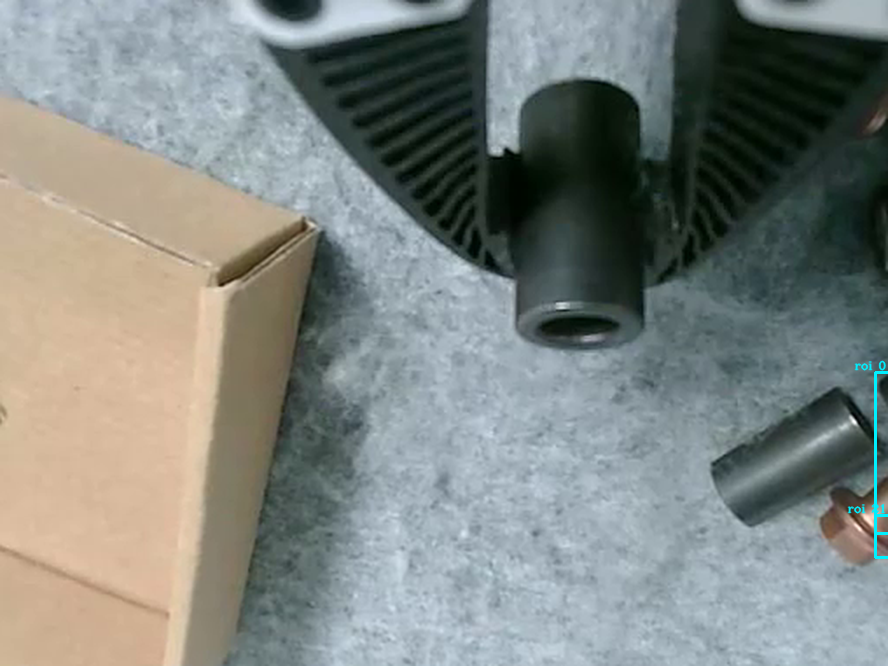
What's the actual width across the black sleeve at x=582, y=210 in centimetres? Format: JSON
{"estimate_cm": 1.9}

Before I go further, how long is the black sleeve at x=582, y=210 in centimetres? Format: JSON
{"estimate_cm": 4.0}

